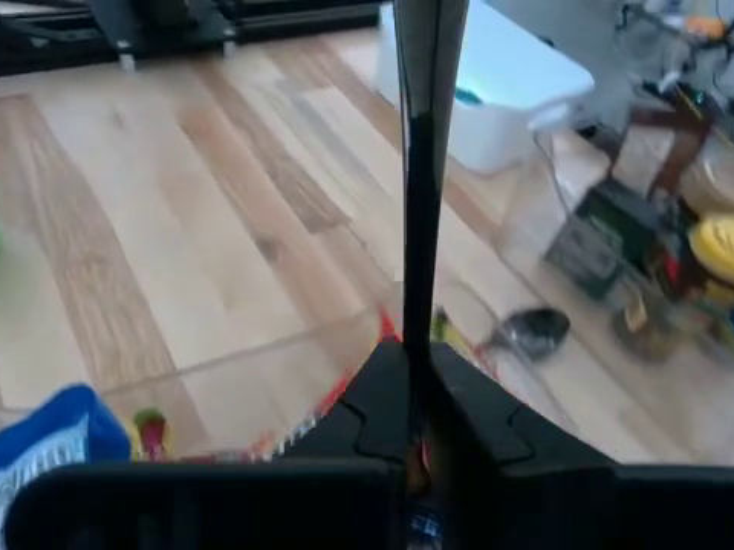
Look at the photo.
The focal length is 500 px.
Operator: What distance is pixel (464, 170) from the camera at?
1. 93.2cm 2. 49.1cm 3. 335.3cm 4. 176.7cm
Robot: 2.
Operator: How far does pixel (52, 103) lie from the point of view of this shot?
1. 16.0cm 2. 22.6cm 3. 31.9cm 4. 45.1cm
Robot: 4.
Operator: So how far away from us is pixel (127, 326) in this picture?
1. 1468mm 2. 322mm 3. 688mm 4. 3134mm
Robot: 2.
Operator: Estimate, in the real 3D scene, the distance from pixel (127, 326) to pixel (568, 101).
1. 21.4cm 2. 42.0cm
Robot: 2.
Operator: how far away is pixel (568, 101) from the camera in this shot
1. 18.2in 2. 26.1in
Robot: 1.
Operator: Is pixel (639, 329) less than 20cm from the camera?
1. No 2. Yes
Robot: 1.
